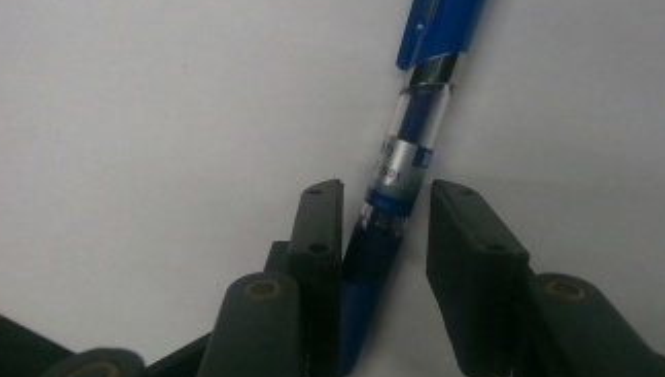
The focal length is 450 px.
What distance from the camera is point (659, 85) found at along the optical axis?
3.65 inches

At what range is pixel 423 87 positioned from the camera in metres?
0.098

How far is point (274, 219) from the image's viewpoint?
120mm

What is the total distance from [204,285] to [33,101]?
3.00 inches

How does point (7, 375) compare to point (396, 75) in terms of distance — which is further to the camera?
point (7, 375)

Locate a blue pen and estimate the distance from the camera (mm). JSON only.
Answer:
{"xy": [406, 153], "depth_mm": 100}

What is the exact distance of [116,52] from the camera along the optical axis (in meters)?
0.125

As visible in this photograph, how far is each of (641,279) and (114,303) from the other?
143mm

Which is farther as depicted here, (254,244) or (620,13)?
(254,244)

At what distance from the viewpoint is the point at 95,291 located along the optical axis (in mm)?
139

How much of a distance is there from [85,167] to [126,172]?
14 mm

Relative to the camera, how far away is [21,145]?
138 millimetres

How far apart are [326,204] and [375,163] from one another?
0.094ft

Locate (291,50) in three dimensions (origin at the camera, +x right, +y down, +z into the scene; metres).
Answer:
(-0.010, -0.035, 0.113)

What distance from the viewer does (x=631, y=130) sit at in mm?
95

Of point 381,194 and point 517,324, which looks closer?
point 517,324

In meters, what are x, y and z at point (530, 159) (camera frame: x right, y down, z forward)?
(0.045, -0.007, 0.101)

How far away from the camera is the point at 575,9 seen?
0.095m
